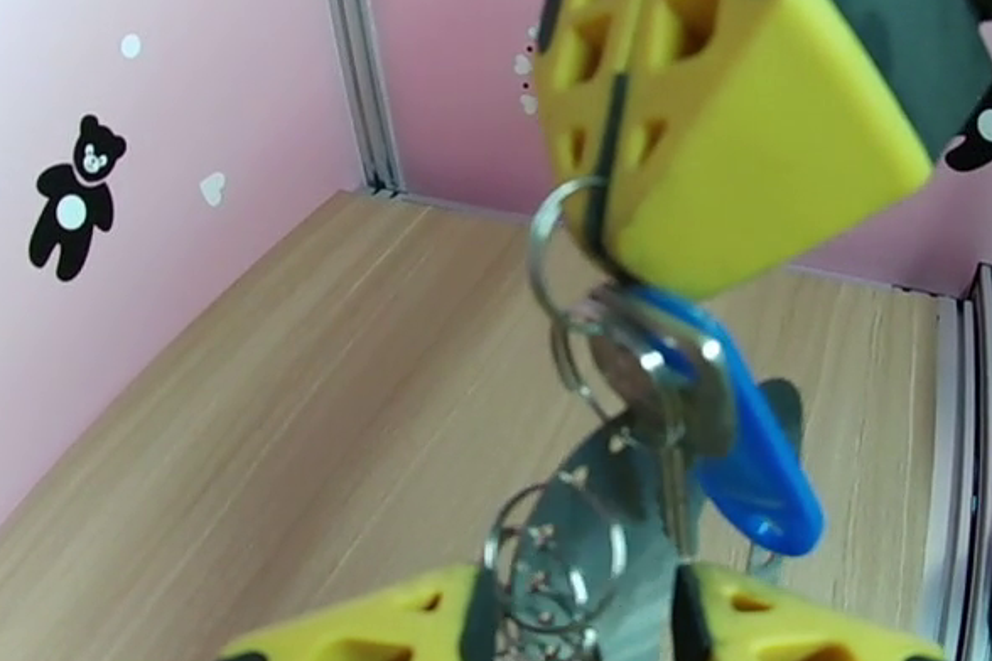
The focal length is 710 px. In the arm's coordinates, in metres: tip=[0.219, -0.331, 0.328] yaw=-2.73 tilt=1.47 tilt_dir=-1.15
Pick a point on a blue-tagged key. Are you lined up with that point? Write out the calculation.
Blue-tagged key: at (751, 464)
Where the gripper would land if lowered vertically: (600, 602)
Offset right in the picture: about 0.021 m
Offset up in the picture: about 0.009 m
Picture right, in the arm's axes = (cos(yaw), sin(yaw)) = (cos(-2.73), sin(-2.73)) = (-0.916, -0.400)
Picture up, in the arm's axes = (-sin(yaw), cos(yaw)) = (0.400, -0.916)
Move = offset right * picture right + offset up * picture up = 0.021 * (-0.916, -0.400) + 0.009 * (0.400, -0.916) = (-0.016, -0.017) m
Goal = tip + move = (0.219, -0.331) + (-0.016, -0.017) = (0.203, -0.348) m
Length of the move = sqrt((-0.016)^2 + (-0.017)^2) = 0.023 m
Lined up (within 0.02 m)? 0.023 >= 0.02, so no
